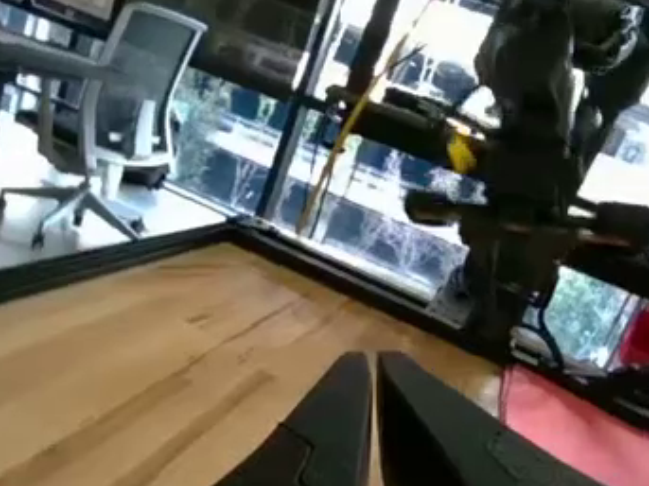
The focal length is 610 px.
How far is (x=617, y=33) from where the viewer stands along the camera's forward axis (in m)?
0.473

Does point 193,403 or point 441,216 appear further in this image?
point 441,216

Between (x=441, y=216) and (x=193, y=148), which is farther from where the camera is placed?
(x=193, y=148)

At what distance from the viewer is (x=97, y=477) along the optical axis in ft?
1.054

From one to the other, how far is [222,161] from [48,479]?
3133 mm

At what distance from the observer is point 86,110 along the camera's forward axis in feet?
7.352

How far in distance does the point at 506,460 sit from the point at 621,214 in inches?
17.86

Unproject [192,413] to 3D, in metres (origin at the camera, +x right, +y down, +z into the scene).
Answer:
(-0.089, 0.115, 0.405)

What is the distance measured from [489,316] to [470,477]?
66.4 cm

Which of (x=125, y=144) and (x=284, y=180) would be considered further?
(x=284, y=180)

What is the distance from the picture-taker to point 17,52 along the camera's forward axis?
118.9cm

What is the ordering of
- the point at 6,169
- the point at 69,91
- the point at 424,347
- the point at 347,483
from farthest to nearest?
the point at 6,169, the point at 69,91, the point at 424,347, the point at 347,483

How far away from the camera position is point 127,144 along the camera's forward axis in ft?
8.052

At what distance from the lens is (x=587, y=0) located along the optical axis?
480mm

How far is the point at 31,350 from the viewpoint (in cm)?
41.3

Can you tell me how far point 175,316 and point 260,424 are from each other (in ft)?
0.515

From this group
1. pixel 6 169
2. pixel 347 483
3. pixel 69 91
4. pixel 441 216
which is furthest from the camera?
pixel 6 169

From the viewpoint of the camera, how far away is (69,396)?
37.9cm

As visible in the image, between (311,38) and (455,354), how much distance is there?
259.3 cm

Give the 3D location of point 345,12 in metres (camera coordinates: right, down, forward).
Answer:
(0.098, -1.112, 3.029)

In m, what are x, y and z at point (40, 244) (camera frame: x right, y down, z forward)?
(-1.033, 0.008, 2.209)

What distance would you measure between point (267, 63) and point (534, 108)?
2716 millimetres

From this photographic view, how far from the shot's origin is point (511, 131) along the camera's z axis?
48.2 cm
